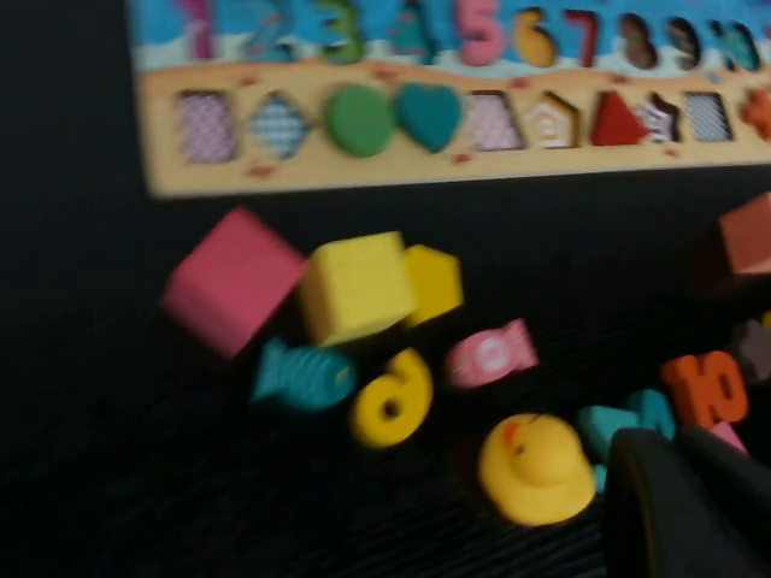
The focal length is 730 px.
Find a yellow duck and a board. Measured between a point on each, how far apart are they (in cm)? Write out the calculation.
Yellow duck: at (533, 467), depth ≈ 30.6 cm
Board: at (363, 172), depth ≈ 37.4 cm
Gap in the image plane ≈ 15.3 cm
Depth gap = 37.4 - 30.6 = 6.8 cm
Straight-line distance = √(gap in the image plane² + depth gap²) = √(15.3² + 6.8²) = 16.7 cm
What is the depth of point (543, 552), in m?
0.342
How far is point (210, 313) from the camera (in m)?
0.290
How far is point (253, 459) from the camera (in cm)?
30.8
